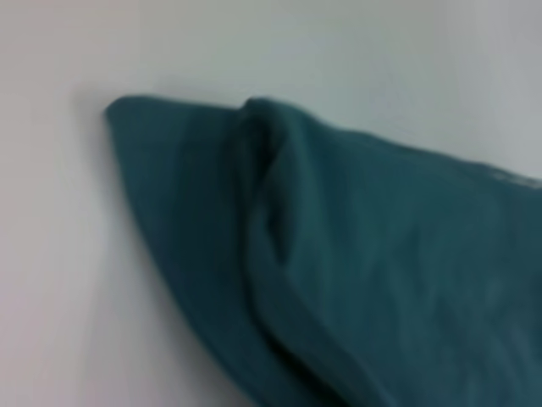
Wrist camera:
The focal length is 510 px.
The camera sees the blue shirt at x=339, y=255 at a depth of 10 inches.
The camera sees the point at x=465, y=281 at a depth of 13 inches.
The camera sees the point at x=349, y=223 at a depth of 11 inches.
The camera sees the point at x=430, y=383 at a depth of 11 inches.
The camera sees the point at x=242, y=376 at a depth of 8 inches.
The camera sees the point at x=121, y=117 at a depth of 9 inches.
